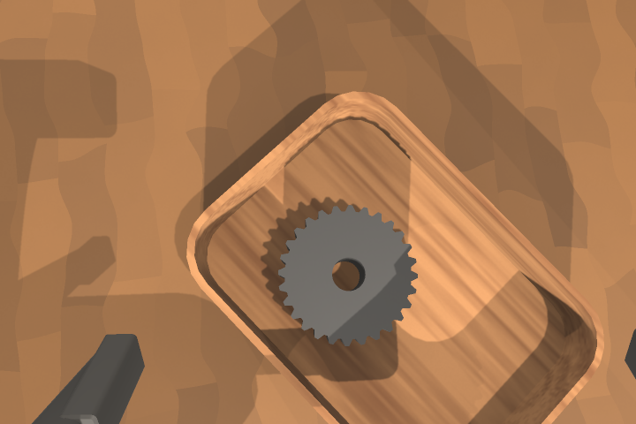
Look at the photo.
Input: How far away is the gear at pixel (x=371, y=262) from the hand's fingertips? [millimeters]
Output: Something like 83 mm.
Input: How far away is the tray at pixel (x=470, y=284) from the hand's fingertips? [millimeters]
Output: Something like 115 mm.
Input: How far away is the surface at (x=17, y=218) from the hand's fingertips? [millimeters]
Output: Something like 172 mm.
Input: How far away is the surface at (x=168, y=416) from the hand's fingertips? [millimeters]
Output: Something like 130 mm.
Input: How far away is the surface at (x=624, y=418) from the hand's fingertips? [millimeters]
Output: Something like 160 mm.
